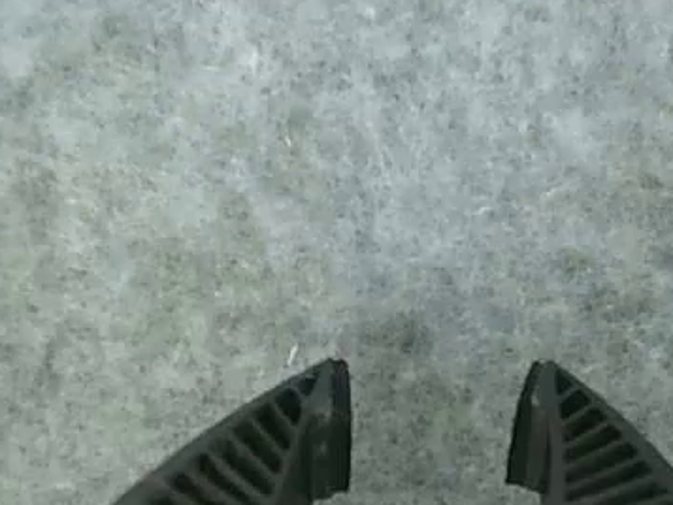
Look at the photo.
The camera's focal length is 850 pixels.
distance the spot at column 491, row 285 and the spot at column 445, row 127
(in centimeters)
3.0 cm
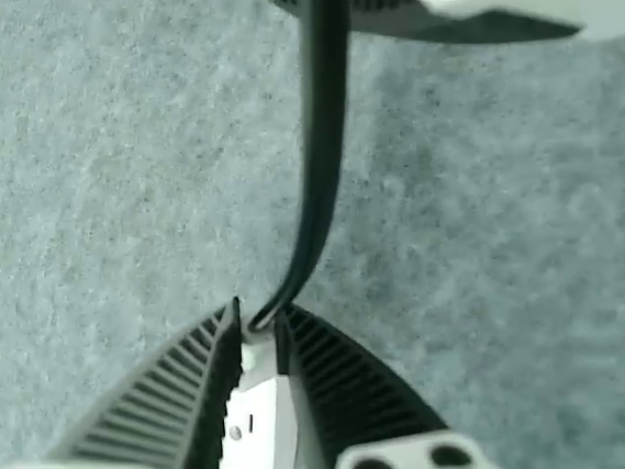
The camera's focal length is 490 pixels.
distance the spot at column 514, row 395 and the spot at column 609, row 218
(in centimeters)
5.7 cm
